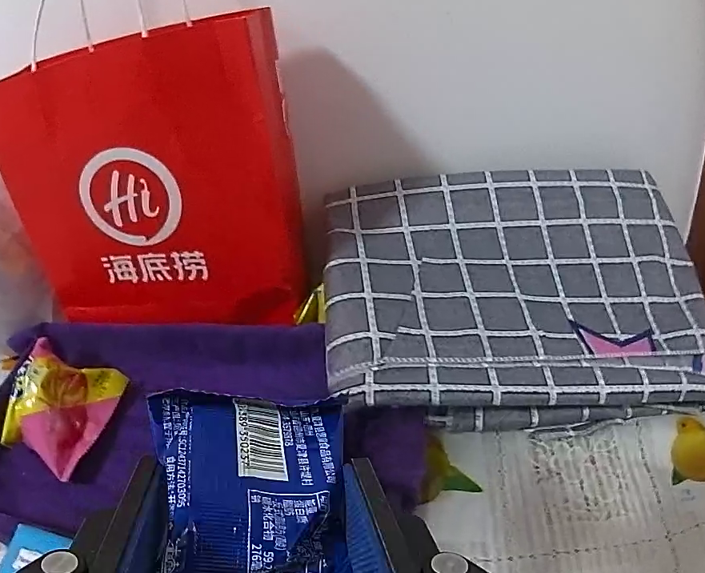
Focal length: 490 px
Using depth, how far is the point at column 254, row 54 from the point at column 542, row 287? 27.7 cm
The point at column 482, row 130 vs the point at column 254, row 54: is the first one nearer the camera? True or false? False
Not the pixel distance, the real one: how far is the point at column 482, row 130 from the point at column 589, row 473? 30.6 cm
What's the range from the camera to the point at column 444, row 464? 31.1 cm
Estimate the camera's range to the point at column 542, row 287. 38.5 cm
